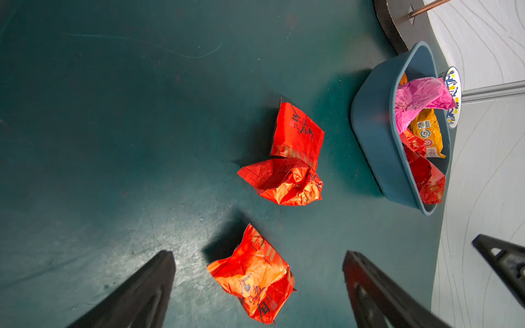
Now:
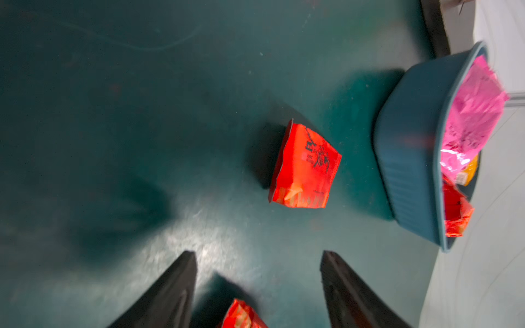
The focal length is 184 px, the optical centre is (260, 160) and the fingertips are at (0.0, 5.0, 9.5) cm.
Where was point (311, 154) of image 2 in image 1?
[297, 123]
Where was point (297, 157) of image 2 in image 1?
[286, 124]
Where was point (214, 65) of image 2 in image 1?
[230, 66]
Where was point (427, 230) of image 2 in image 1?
[406, 196]
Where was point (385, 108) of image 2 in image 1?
[356, 96]
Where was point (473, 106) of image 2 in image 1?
[421, 89]
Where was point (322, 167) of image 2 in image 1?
[307, 135]
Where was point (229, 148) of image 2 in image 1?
[240, 120]
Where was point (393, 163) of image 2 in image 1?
[367, 137]
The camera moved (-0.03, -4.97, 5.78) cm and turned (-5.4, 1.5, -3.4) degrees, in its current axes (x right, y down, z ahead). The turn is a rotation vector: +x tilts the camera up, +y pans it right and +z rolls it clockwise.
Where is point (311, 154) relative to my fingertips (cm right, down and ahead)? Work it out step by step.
Match in image 1: (297, 123)
Lens distortion: small
Corrected for the turn = (297, 123) rotated by (5.4, -1.5, 3.4) degrees = (295, 107)
Parallax in y = 107 − 154 = -47 px
Pixels from centre = 107 − 160 = -53 px
Depth = (focal length × move down − pixels from centre × move ahead) ÷ parallax = (184 × (-4.97) − (-53) × 5.78) ÷ (-47) = (-914.48 − (-306.34)) ÷ (-47) = -608.14 ÷ (-47) = 12.9 cm
Right of the camera = (x − centre x) × depth ÷ focal length = (311 − 260) × 12.9 ÷ 184 = 3.6 cm
Down from the camera = (y − centre y) × depth ÷ focal length = (154 − 160) × 12.9 ÷ 184 = -0.4 cm
Offset = (right, down, depth) − fingertips = (3.6, -0.4, 12.9) − (0.0, 5.0, 9.5) = (3.6, -5.4, 3.4) cm
Would closing now pinch that exact spot? no
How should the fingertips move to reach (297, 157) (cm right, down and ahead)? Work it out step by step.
Match in image 1: (286, 124)
Lens distortion: small
Corrected for the turn = (286, 124) rotated by (5.4, -1.5, 3.4) degrees = (284, 107)
Parallax in y = 107 − 157 = -50 px
Pixels from centre = 107 − 160 = -53 px
Depth = (focal length × move down − pixels from centre × move ahead) ÷ parallax = (184 × (-4.97) − (-53) × 5.78) ÷ (-50) = (-914.48 − (-306.34)) ÷ (-50) = -608.14 ÷ (-50) = 12.2 cm
Right of the camera = (x − centre x) × depth ÷ focal length = (297 − 260) × 12.2 ÷ 184 = 2.5 cm
Down from the camera = (y − centre y) × depth ÷ focal length = (157 − 160) × 12.2 ÷ 184 = -0.2 cm
Offset = (right, down, depth) − fingertips = (2.5, -0.2, 12.2) − (0.0, 5.0, 9.5) = (2.5, -5.2, 2.7) cm
Would closing now pinch that exact spot? no
